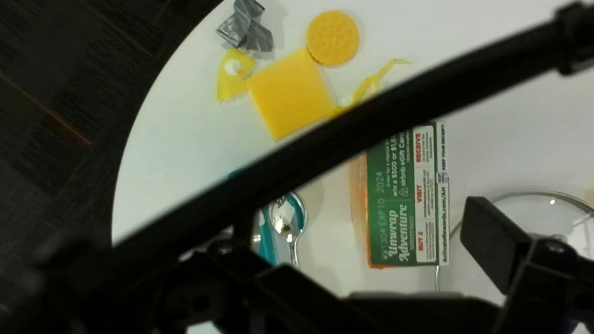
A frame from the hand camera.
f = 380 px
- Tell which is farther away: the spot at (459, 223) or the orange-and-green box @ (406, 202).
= spot at (459, 223)
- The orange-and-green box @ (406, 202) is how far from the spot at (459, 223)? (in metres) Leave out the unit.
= 0.143
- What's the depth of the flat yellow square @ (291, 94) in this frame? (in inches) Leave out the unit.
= 13.7
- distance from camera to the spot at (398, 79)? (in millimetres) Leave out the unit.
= 344
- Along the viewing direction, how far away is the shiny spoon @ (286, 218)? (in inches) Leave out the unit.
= 13.7
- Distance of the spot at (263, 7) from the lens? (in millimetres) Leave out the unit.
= 343
